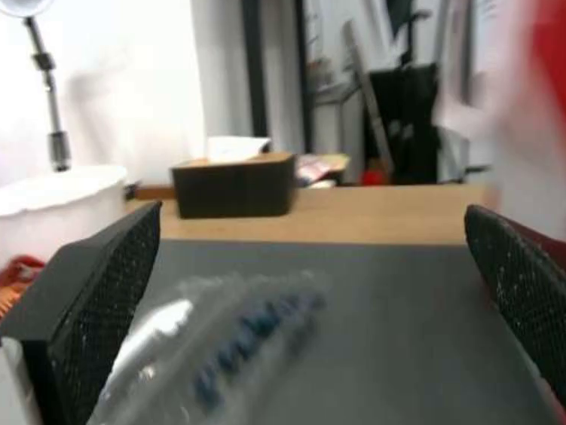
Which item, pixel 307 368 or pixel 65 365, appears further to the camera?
pixel 307 368

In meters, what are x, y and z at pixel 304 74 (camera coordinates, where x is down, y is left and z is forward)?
(-0.391, -0.081, 1.361)

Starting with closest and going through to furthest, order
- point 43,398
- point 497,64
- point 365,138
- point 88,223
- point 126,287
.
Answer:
point 43,398 → point 126,287 → point 497,64 → point 88,223 → point 365,138

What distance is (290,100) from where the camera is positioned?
131.3 centimetres

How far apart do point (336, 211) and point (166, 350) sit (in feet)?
1.237

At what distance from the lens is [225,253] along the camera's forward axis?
56.1 centimetres

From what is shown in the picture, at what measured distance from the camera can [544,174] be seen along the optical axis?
22.6cm

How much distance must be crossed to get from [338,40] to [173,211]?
2.219 metres

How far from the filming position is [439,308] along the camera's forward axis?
15.10 inches

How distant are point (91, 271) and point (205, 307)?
36.3cm

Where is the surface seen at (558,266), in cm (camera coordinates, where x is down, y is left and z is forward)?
(0.9, -6.2, 8.2)

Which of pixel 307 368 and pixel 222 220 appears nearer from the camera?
pixel 307 368

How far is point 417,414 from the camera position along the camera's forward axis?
0.908 feet

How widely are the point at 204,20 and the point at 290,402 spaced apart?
0.745 metres

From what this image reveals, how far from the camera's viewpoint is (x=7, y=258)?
0.522m

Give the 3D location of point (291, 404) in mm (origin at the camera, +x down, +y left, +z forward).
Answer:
(116, -7, 299)

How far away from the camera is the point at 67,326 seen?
7.2cm

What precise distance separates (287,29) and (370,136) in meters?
1.605

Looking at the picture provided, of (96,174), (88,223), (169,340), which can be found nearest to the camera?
(169,340)

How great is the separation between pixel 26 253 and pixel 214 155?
33.6cm

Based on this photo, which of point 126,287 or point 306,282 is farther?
point 306,282

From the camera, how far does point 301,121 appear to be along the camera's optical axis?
1401 millimetres

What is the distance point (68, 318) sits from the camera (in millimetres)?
74
